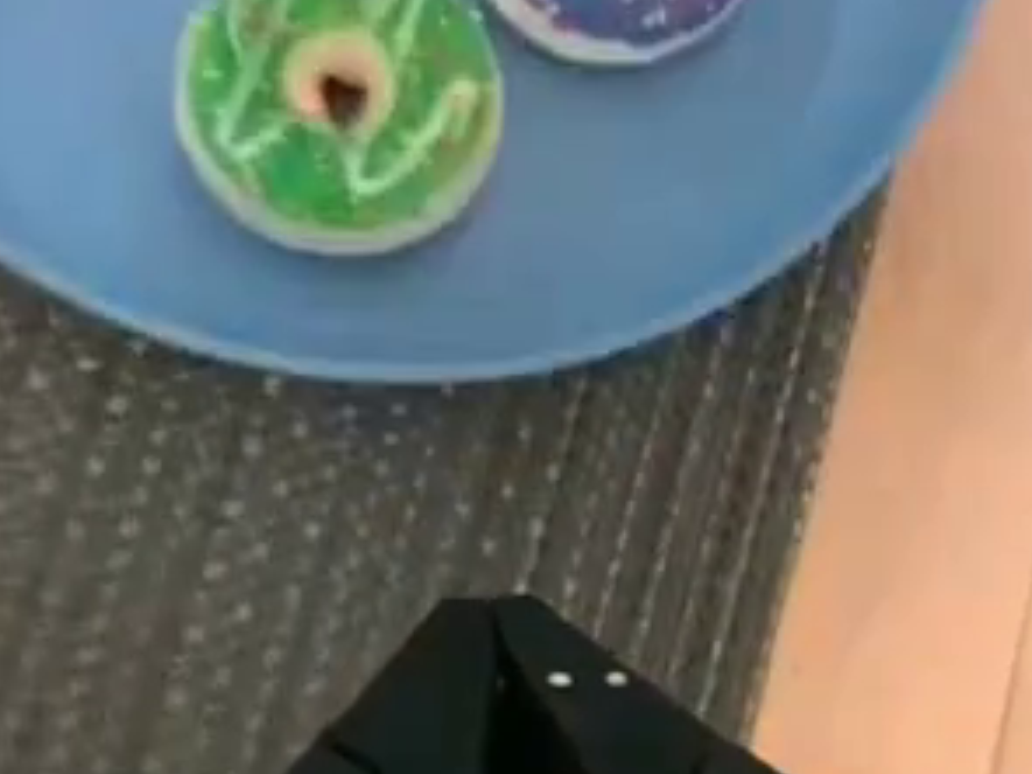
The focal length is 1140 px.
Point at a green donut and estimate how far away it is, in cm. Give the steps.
Location: (334, 64)
Edges: (180, 96), (502, 96)
Span in pixels = 502 - 180 = 322 px
Actual span ≈ 4.7 cm
Distance from the camera = focal length * actual span / span in pixels = 1140 * 4.7 / 322 = 16.6 cm
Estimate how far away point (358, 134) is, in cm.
16.3
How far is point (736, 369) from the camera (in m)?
0.191
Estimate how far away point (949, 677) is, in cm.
19.3
